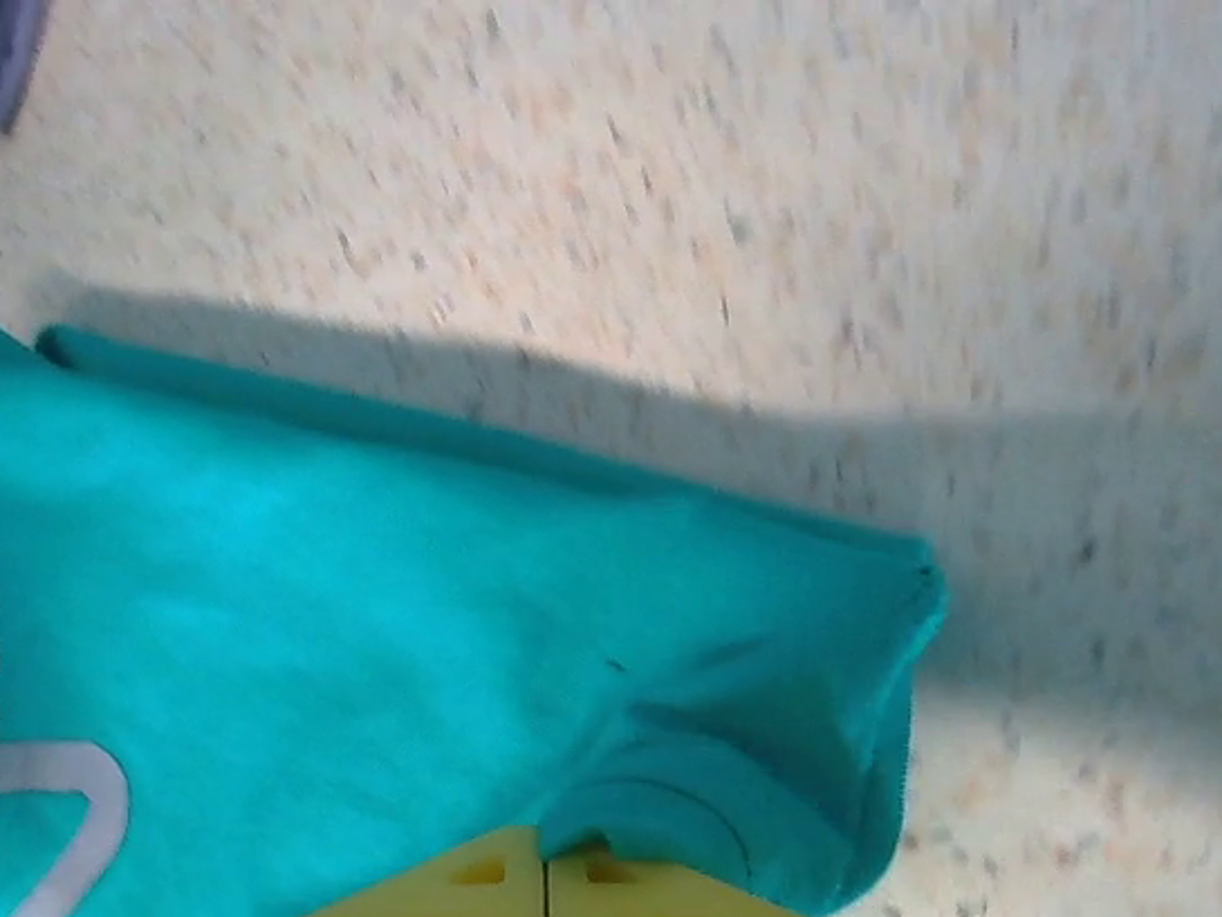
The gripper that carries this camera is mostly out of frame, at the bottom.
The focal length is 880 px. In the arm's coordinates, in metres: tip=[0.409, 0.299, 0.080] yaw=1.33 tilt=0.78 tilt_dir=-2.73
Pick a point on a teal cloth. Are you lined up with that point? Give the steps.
Teal cloth: at (330, 651)
Going straight down, the gripper lands at: (743, 794)
Error right in the picture ~ -0.073 m
Error up in the picture ~ 0.025 m
Picture right, in the arm's axes = (cos(yaw), sin(yaw)) = (cos(1.33), sin(1.33)) = (0.238, 0.971)
Picture up, in the arm's axes = (-sin(yaw), cos(yaw)) = (-0.971, 0.238)
Move = error right * picture right + error up * picture up = -0.073 * (0.238, 0.971) + 0.025 * (-0.971, 0.238) = (-0.042, -0.065) m
New position = tip + move = (0.409, 0.299) + (-0.042, -0.065) = (0.367, 0.234) m
Length of the move = sqrt((-0.042)**2 + (-0.065)**2) = 0.077 m
Lined up (within 0.02 m)? 0.077 >= 0.02, so no
